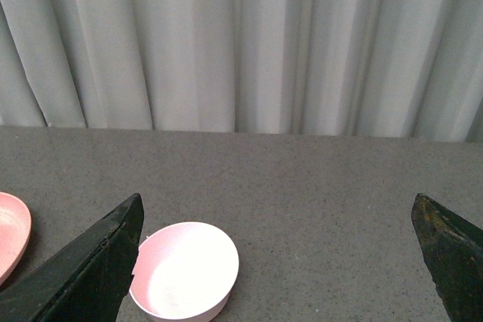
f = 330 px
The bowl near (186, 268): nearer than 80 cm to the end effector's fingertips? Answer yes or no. yes
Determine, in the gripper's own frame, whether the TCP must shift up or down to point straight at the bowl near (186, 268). down
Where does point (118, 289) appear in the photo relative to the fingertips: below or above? below
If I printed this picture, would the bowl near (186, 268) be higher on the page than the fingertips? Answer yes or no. no
